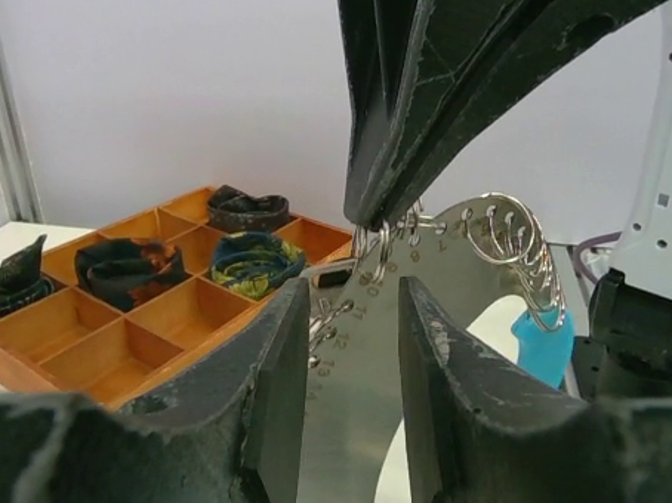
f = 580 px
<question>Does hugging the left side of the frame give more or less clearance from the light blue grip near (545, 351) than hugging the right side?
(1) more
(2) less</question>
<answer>1</answer>
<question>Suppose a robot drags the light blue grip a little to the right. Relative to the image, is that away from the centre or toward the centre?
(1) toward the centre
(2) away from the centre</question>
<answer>2</answer>
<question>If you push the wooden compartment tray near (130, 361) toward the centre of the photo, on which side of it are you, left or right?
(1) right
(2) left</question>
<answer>2</answer>
